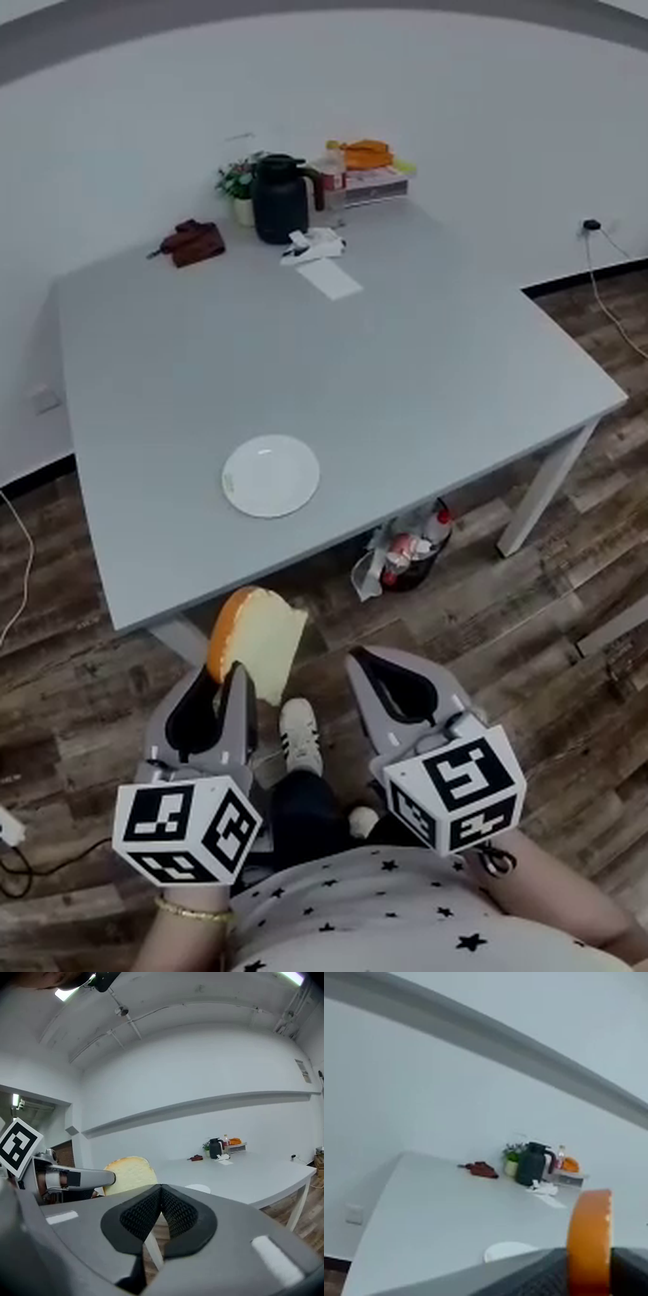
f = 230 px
Input: What's the range from the camera to pixel [528, 1140]? Round it. Reply in plain English.
Output: That's 130 cm.
Input: Between pixel [565, 1025] and pixel [647, 1123], which is further from where the shot was taken? Reply in plain English.
Output: Pixel [647, 1123] sits farther back.
Input: How far would I have to move to get from pixel [532, 1032] to pixel [528, 1140] in a straight line? Round it. Reply in plain English.
Output: Estimated: 59 cm.
Input: Depth reading at pixel [565, 1217]? Round it. Reply in plain English.
Output: 75 cm from the camera.
Input: What is the distance between pixel [500, 1219] and pixel [565, 1025], measured point to point? Round it. Reply in plain English.
Output: About 103 cm, straight-line.
